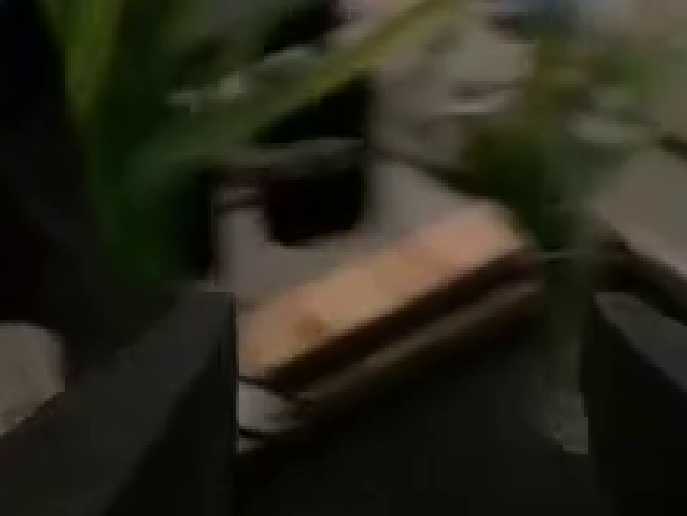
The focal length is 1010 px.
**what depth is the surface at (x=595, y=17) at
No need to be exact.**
About 20 in from the camera.

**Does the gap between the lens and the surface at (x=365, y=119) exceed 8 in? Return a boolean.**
true

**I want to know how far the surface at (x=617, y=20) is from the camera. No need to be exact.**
About 21 in from the camera.

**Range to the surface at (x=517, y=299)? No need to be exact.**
Depth: 30 in.

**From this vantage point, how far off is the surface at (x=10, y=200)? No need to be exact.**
Approximately 11 in.

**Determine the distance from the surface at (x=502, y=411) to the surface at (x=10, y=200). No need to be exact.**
They're about 18 in apart.

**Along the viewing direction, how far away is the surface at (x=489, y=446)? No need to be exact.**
The camera is 26 in from the surface at (x=489, y=446).

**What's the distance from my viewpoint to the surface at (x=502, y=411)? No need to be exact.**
It's 27 in away.

